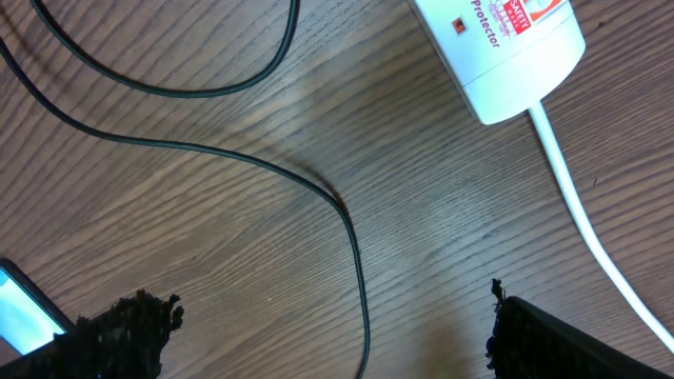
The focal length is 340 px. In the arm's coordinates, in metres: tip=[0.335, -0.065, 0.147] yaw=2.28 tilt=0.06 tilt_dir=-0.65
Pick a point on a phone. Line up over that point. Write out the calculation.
Phone: at (34, 320)
Where the gripper would land: (348, 142)
Error right in the image ≈ -0.297 m
Error up in the image ≈ -0.182 m
Image right, in the arm's axes = (cos(yaw), sin(yaw)) = (cos(2.28), sin(2.28)) = (-0.651, 0.759)
Image up, in the arm's axes = (-sin(yaw), cos(yaw)) = (-0.759, -0.651)
Move = error right × image right + error up × image up = -0.297 × (-0.651, 0.759) + (-0.182) × (-0.759, -0.651) = (0.331, -0.107) m
Target = tip + move = (0.335, -0.065) + (0.331, -0.107) = (0.666, -0.172) m
Distance to move = √(0.331² + (-0.107)²) = 0.348 m
Lined up already (within 0.02 m)? 0.348 ≥ 0.02, so no
